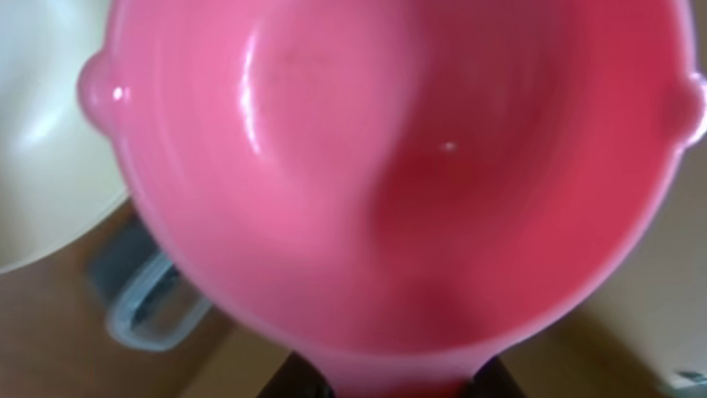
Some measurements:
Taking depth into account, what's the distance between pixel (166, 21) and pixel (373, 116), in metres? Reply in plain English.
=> Estimated: 0.039 meters.
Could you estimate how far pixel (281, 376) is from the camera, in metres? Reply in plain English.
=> 0.073 meters from the camera.
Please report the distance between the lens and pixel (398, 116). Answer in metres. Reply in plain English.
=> About 0.096 meters.
